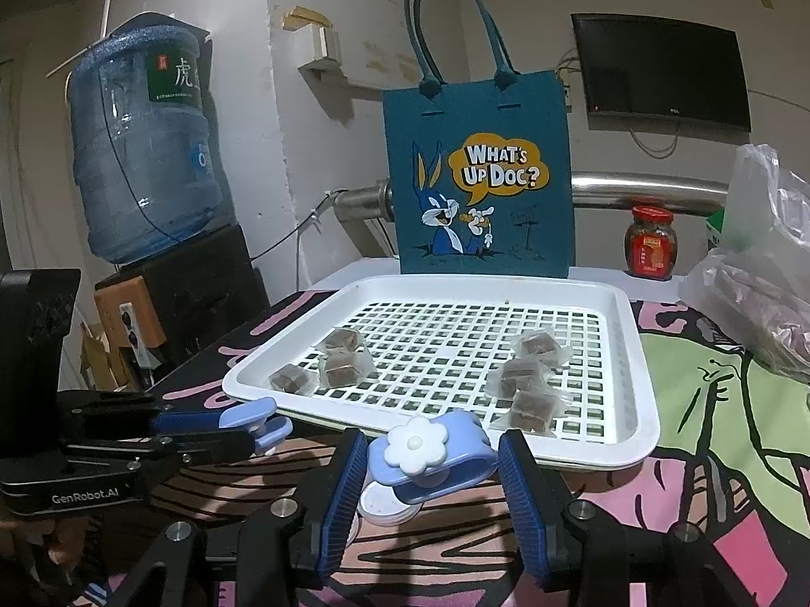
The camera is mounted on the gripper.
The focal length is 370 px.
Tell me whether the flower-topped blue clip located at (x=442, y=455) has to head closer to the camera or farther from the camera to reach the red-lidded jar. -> Farther
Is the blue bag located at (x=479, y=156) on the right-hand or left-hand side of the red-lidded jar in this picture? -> Left
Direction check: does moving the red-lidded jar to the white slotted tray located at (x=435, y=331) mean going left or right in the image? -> Left
